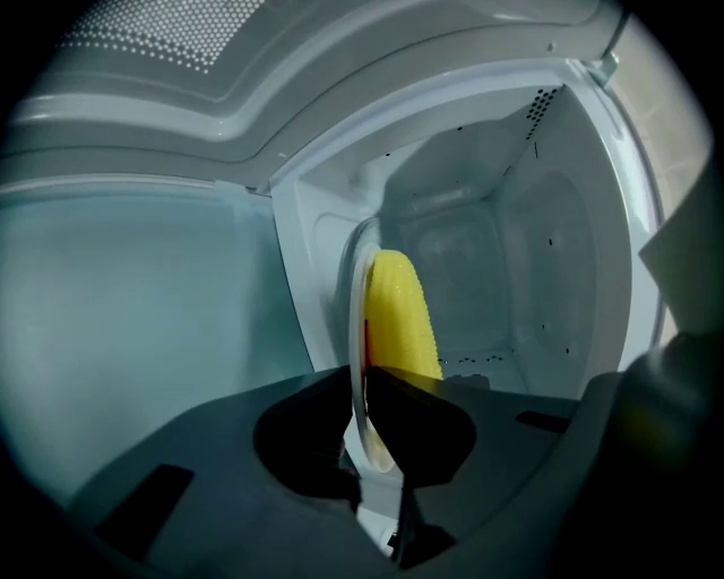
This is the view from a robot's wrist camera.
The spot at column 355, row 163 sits 10 cm from the camera.
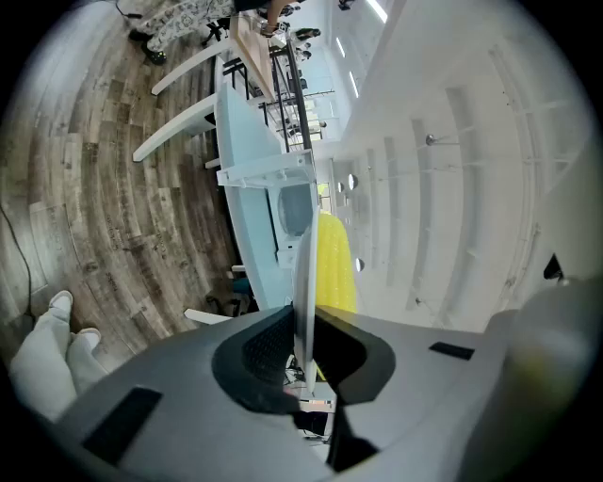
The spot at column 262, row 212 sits 63 cm from the camera.
